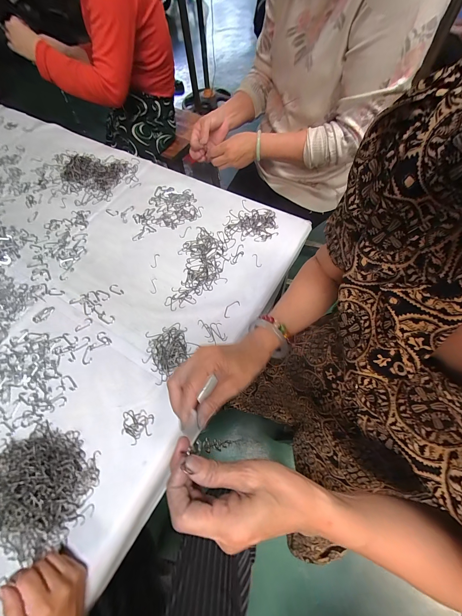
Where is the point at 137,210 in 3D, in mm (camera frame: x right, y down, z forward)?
(-236, -245, 640)

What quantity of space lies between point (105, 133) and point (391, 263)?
1.251 m

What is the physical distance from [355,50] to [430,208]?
0.437 m

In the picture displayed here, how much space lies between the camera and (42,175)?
699 millimetres

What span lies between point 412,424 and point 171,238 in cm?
54.7

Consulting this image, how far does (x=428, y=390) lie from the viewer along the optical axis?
24.5 centimetres

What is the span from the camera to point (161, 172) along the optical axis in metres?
0.695

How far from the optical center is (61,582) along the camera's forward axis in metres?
0.305

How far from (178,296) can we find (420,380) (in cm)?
41.7

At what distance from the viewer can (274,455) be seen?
106.8cm

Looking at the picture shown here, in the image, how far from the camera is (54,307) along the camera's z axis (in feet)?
1.742

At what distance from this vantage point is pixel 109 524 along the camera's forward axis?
1.209ft

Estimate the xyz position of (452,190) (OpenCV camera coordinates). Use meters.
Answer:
(0.157, -0.083, 0.180)

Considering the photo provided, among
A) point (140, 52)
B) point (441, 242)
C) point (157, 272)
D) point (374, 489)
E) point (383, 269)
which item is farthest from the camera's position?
point (140, 52)

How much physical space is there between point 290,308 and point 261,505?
245 millimetres

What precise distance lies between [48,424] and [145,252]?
0.378 m

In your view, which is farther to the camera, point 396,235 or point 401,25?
point 401,25

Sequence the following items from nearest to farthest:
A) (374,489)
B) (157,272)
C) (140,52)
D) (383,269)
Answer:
(383,269), (374,489), (157,272), (140,52)

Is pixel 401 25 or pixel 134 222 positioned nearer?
pixel 401 25

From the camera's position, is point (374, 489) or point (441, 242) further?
point (374, 489)

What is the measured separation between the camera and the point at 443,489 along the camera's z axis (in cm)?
21.7

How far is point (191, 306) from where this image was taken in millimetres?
516

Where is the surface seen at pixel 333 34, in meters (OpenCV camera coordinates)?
(0.181, -0.482, 0.449)
